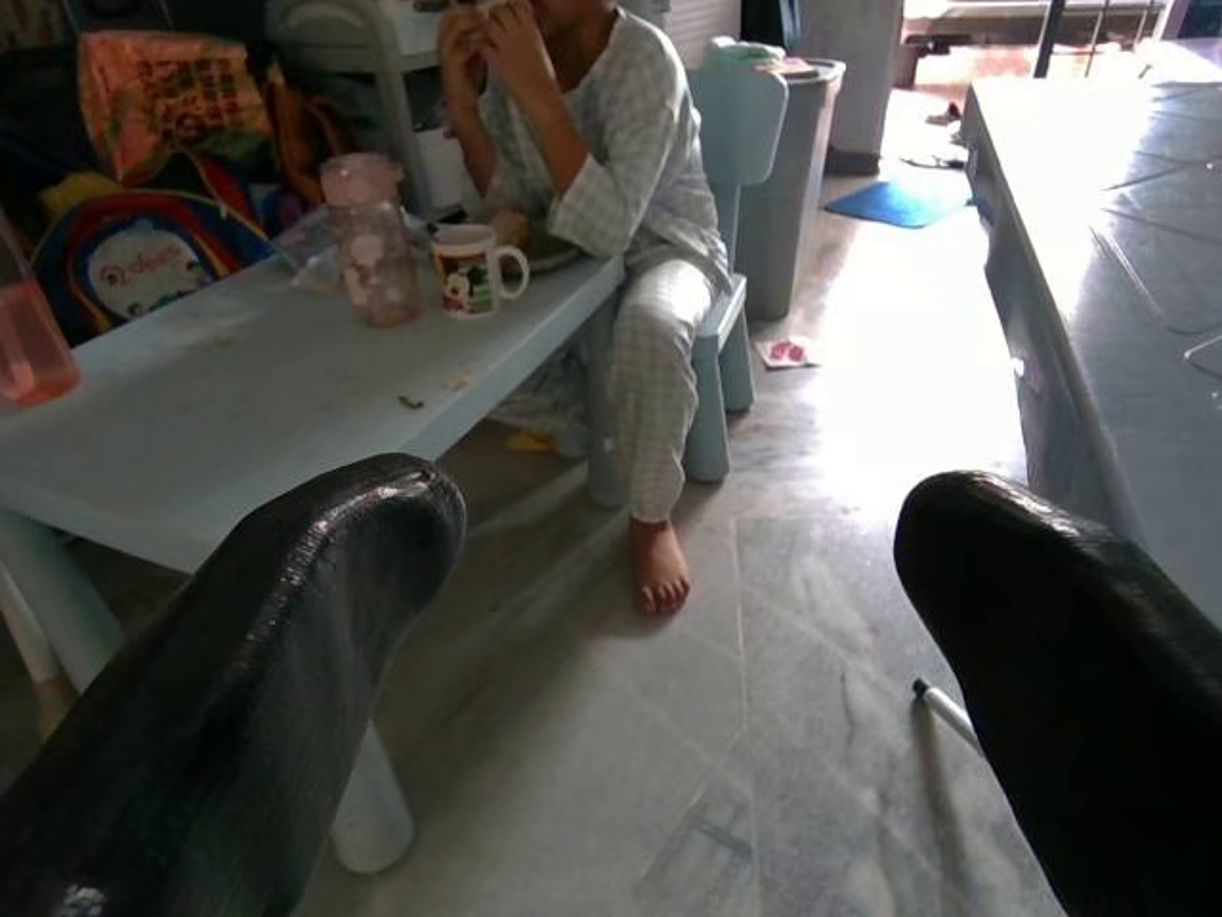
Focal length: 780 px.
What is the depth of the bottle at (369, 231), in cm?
87.9
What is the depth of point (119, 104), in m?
1.40
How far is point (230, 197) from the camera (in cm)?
126.5
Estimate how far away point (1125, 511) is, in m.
0.19
